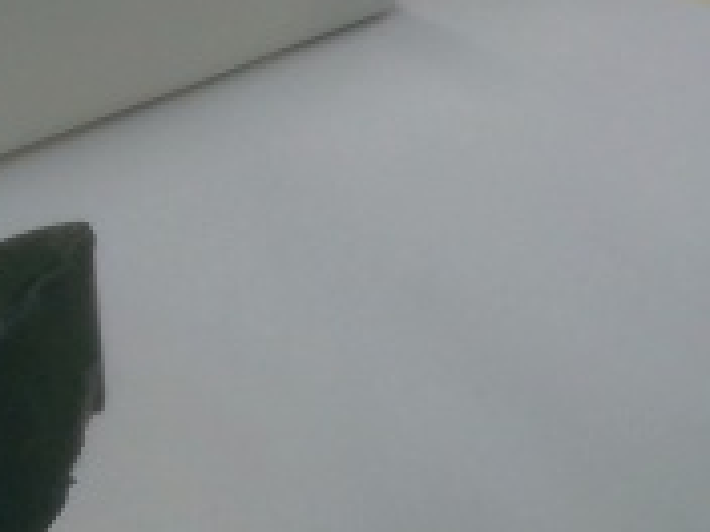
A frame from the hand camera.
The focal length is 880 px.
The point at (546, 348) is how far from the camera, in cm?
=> 26.7 centimeters
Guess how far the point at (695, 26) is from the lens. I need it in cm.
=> 41.9 centimeters
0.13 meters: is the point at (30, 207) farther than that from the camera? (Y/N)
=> Y
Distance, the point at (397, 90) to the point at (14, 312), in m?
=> 0.319 meters
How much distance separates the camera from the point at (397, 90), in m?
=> 0.382 meters
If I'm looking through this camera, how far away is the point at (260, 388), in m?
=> 0.260 meters
